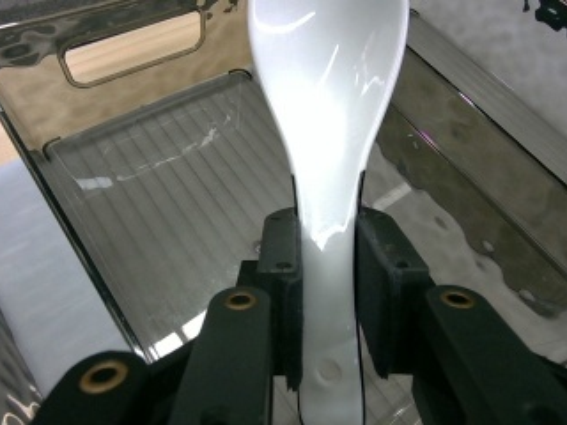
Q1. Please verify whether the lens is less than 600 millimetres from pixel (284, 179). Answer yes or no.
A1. Yes.

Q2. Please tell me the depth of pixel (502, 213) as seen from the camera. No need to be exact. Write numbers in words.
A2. One hundred sixty-five millimetres.

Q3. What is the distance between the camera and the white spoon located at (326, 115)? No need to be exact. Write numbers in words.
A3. Eighty-two millimetres.

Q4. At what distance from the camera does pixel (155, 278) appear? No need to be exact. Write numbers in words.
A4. Two hundred six millimetres.

